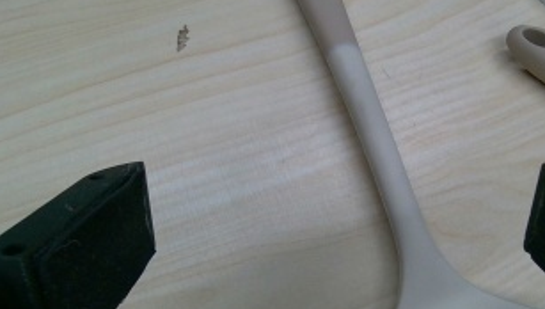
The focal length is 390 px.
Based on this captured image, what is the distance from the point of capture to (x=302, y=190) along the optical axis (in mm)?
167

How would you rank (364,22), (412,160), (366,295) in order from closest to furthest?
1. (366,295)
2. (412,160)
3. (364,22)

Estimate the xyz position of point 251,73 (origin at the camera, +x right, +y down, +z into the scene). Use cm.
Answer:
(-1.0, -3.9, 19.2)

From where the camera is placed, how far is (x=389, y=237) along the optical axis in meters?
0.157

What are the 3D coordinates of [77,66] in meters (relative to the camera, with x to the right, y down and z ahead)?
(-0.095, -0.043, 0.201)

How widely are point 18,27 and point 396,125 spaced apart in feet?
0.644

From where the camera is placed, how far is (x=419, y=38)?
0.193 metres

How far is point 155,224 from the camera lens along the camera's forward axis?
16.7cm

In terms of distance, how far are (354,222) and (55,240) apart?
0.391ft

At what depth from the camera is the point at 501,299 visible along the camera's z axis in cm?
13.3

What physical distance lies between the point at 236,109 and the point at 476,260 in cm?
12.5

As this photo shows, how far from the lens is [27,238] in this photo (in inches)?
2.51

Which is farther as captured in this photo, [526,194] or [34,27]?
[34,27]

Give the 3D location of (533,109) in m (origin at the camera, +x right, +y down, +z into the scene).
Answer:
(0.125, -0.022, 0.174)

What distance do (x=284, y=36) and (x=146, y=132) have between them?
82 mm

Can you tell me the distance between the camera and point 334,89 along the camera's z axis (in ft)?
0.608

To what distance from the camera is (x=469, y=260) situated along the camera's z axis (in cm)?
15.0

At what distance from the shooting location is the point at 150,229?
0.306 ft

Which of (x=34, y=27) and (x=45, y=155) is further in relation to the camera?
(x=34, y=27)

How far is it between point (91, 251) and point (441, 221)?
0.135 m

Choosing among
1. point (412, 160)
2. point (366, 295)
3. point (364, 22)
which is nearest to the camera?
point (366, 295)

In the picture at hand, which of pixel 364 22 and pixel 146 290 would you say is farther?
pixel 364 22

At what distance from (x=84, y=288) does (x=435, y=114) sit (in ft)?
0.522
